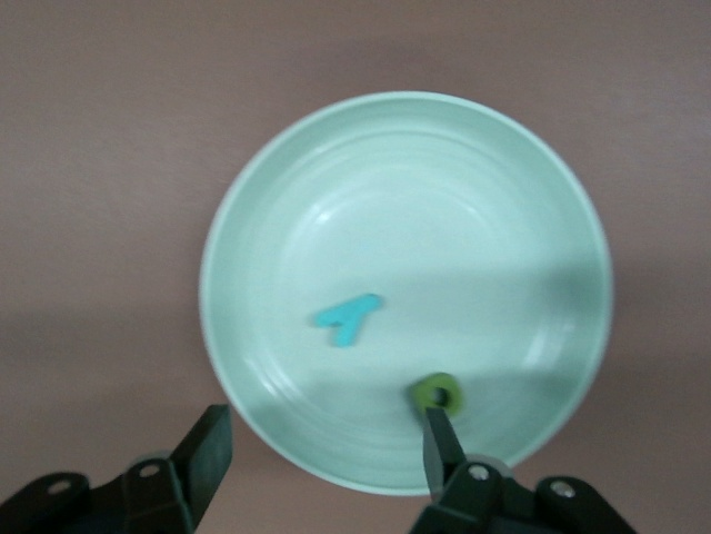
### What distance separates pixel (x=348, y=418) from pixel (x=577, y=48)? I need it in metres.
Roughly 0.230 metres.

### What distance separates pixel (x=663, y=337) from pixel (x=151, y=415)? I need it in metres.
Roughly 0.290 metres.

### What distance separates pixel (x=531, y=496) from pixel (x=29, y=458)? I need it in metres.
Roughly 0.283 metres.

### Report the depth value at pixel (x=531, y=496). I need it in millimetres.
That's 107 millimetres.

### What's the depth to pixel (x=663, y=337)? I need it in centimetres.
Roughly 23.3 centimetres.

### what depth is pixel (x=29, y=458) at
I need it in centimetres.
Maybe 25.1 centimetres.

